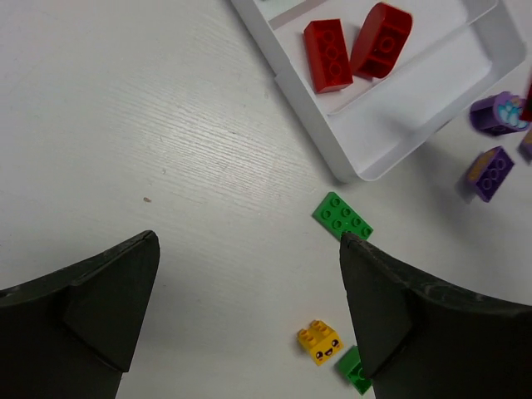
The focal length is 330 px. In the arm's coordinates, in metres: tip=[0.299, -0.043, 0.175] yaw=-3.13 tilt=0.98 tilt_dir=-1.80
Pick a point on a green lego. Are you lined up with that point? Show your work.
Green lego: at (335, 215)
Going straight down, the gripper lands at: (197, 228)
Gap right in the image ≈ 0.138 m
Gap up in the image ≈ 0.013 m
Image right, in the arm's axes = (cos(yaw), sin(yaw)) = (cos(-3.13), sin(-3.13)) = (-1.000, -0.012)
Image up, in the arm's axes = (-sin(yaw), cos(yaw)) = (0.012, -1.000)
Move = gap right × image right + gap up × image up = 0.138 × (-1.000, -0.012) + 0.013 × (0.012, -1.000) = (-0.138, -0.015) m
New position = tip + move = (0.299, -0.043) + (-0.138, -0.015) = (0.161, -0.058) m
Distance to move = √((-0.138)² + (-0.015)²) = 0.139 m
Lined up (within 0.02 m)? 0.139 ≥ 0.02, so no
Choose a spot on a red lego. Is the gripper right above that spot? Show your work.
Red lego: at (386, 28)
Going straight down, the gripper lands at: (197, 228)
Gap right in the image ≈ 0.166 m
Gap up in the image ≈ 0.190 m
Image right, in the arm's axes = (cos(yaw), sin(yaw)) = (cos(-3.13), sin(-3.13)) = (-1.000, -0.012)
Image up, in the arm's axes = (-sin(yaw), cos(yaw)) = (0.012, -1.000)
Move = gap right × image right + gap up × image up = 0.166 × (-1.000, -0.012) + 0.190 × (0.012, -1.000) = (-0.164, -0.192) m
New position = tip + move = (0.299, -0.043) + (-0.164, -0.192) = (0.135, -0.235) m
Distance to move = √((-0.164)² + (-0.192)²) = 0.253 m
Lined up (within 0.02 m)? 0.253 ≥ 0.02, so no
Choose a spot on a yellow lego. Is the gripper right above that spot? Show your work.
Yellow lego: at (320, 341)
Going straight down, the gripper lands at: (197, 228)
Gap right in the image ≈ 0.113 m
Gap up in the image ≈ -0.106 m
Image right, in the arm's axes = (cos(yaw), sin(yaw)) = (cos(-3.13), sin(-3.13)) = (-1.000, -0.012)
Image up, in the arm's axes = (-sin(yaw), cos(yaw)) = (0.012, -1.000)
Move = gap right × image right + gap up × image up = 0.113 × (-1.000, -0.012) + (-0.106) × (0.012, -1.000) = (-0.114, 0.105) m
New position = tip + move = (0.299, -0.043) + (-0.114, 0.105) = (0.185, 0.062) m
Distance to move = √((-0.114)² + 0.105²) = 0.155 m
Lined up (within 0.02 m)? 0.155 ≥ 0.02, so no
